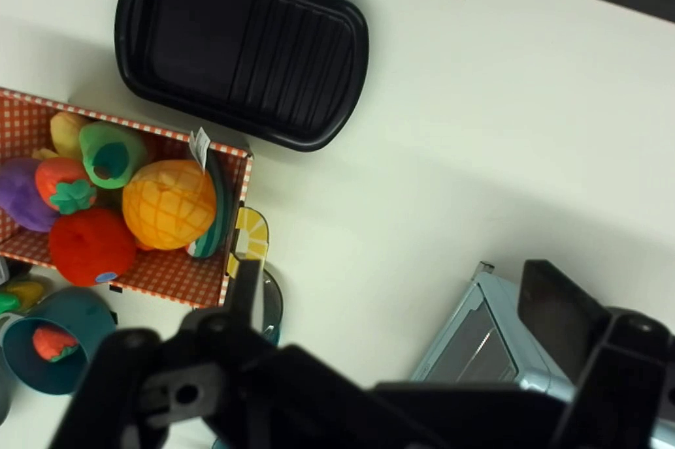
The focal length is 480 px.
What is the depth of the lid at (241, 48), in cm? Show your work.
True size: about 25.8 cm
Edges: (117, 7), (361, 89)
Apparent size = sqrt((361 - 117)^2 + (89 - 7)^2) = 257 px
Depth = focal length * true size / apparent size = 480 * 25.8 / 257 = 48.2 cm
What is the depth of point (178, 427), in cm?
70.2
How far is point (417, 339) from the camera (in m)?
0.60
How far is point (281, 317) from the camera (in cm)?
58.9
